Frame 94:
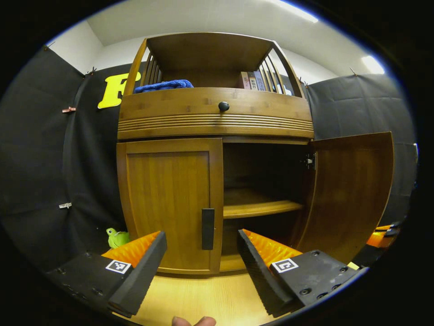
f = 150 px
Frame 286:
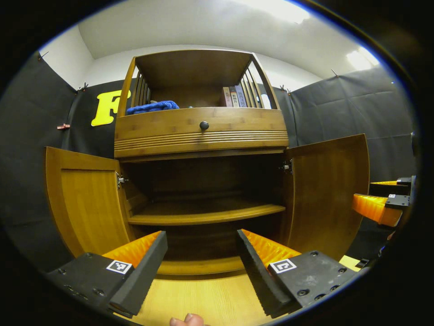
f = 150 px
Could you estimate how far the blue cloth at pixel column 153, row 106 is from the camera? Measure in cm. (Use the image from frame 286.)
43.5 cm

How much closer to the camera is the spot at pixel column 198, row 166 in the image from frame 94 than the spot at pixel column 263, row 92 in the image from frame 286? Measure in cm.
64.3 cm

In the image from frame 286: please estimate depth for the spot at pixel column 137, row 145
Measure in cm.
37.1 cm

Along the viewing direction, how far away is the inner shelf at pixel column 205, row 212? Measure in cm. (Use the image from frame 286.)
48.3 cm

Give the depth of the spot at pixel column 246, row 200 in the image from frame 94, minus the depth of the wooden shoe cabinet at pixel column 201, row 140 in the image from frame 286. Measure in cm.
9.4 cm

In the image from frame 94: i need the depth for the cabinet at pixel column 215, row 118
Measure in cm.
34.1 cm

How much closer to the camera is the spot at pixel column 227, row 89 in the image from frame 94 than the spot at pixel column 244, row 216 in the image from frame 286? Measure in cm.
7.7 cm

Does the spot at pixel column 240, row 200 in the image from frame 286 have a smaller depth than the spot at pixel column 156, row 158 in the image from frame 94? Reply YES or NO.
NO

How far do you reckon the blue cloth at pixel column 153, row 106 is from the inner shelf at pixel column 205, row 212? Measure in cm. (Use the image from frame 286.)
46.3 cm

